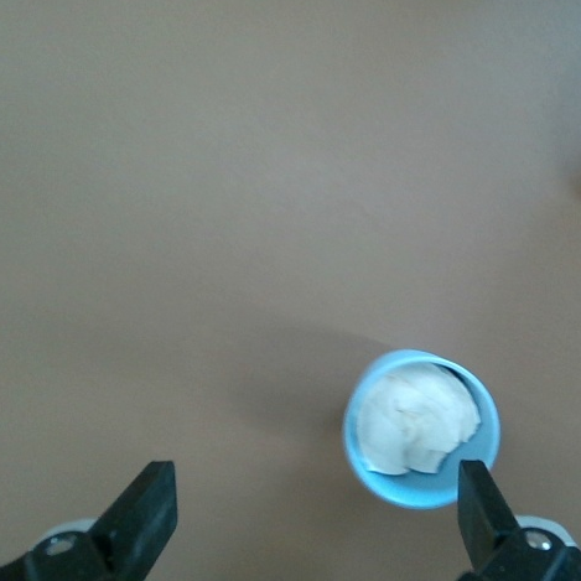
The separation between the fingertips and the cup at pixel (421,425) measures 12.8 centimetres.
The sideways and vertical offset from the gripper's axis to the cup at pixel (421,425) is 5.3 centimetres to the right and 2.7 centimetres down.
